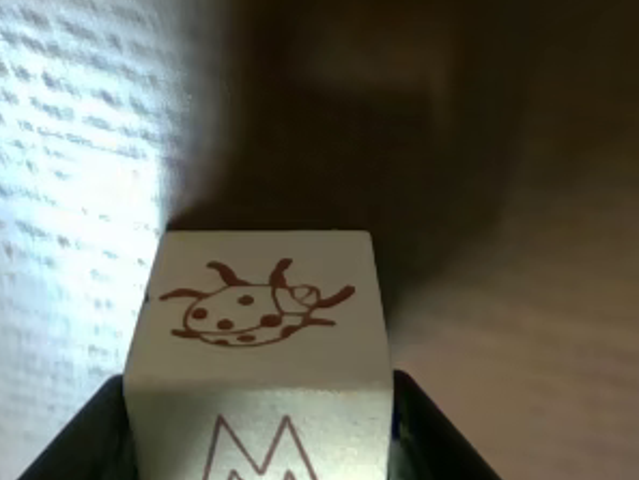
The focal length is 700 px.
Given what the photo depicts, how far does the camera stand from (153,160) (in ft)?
0.314

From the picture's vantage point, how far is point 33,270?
106 millimetres

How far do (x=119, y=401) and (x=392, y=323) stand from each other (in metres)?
0.048

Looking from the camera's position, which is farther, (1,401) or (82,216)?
(1,401)

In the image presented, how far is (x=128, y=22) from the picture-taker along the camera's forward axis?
84 millimetres

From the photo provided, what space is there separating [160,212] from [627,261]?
0.228 feet

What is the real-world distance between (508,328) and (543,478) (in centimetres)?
3.9

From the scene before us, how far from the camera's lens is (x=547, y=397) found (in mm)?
125

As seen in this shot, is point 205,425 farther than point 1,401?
No

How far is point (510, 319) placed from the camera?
115 millimetres

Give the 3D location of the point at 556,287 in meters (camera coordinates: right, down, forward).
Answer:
(0.036, 0.007, 0.111)

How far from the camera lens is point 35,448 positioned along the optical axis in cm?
12.9

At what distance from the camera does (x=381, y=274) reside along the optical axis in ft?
0.357

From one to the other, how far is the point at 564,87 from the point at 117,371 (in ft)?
0.271

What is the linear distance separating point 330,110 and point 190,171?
0.070ft

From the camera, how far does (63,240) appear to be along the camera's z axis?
103 mm

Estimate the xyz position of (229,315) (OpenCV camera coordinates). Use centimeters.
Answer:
(-1.2, 0.9, 8.8)

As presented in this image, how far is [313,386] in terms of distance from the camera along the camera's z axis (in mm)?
80

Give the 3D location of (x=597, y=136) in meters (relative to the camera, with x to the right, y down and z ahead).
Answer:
(0.037, -0.014, 0.097)

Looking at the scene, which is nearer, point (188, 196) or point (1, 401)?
point (188, 196)

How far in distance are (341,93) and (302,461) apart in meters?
0.046
